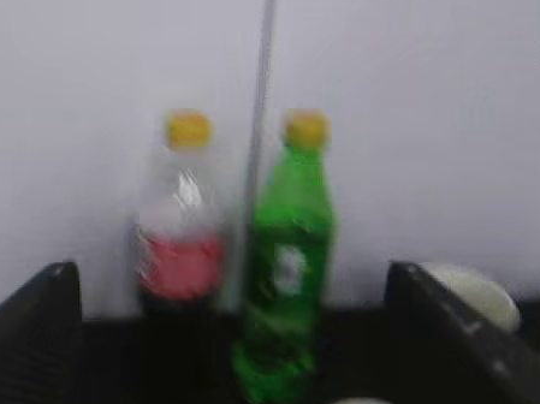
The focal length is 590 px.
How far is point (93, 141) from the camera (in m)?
0.52
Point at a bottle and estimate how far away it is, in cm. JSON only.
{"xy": [292, 225], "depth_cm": 44.7}
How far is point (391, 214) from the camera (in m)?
0.59
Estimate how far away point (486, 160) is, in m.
0.58
